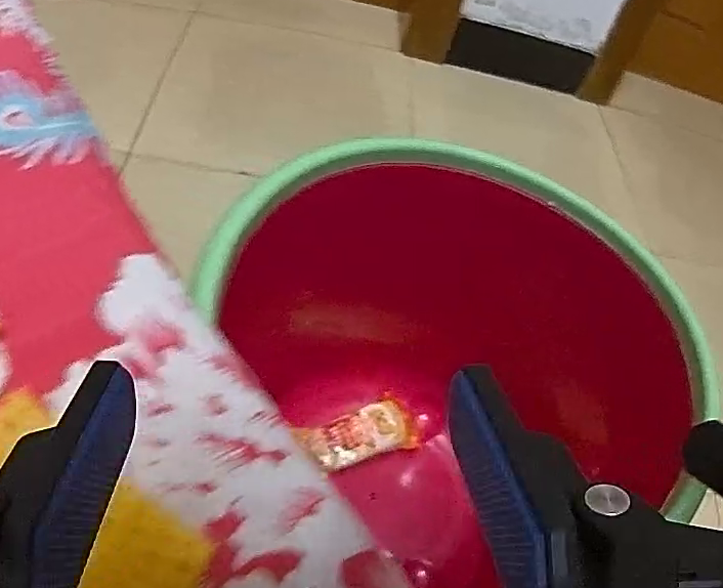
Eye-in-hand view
As seen in the photo, which lies farther from the camera: the point at 306,235 or the point at 155,462?
The point at 306,235.
What depth does the camera see the point at 599,162 at (centimeters)?
129.5 centimeters.
Quick one: depth of the point at 698,172 (centimeters)?
138.7 centimeters.
How far back from the lens is the point at 310,277 (centimeters)?
36.3 centimeters.
If you measured from the camera, would the point at 23,405 or the point at 20,328 be closer?
The point at 23,405.
